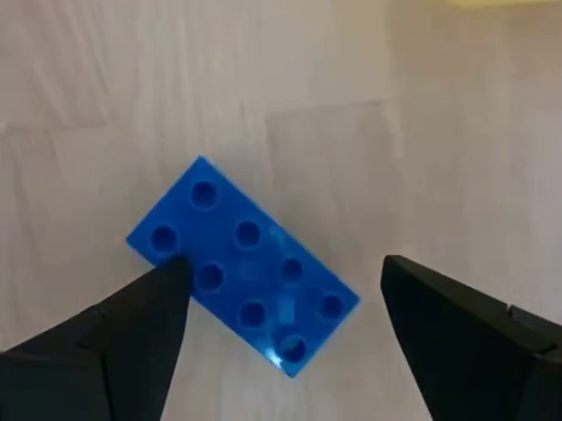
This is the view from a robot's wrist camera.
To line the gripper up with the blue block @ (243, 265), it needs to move 1.1 cm to the left.
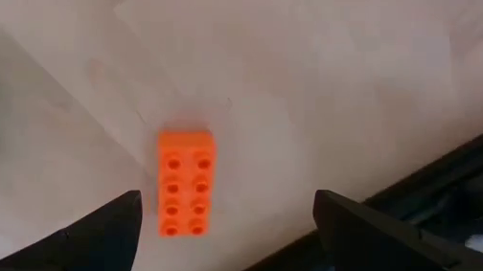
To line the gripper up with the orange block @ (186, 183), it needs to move 1.7 cm to the left.
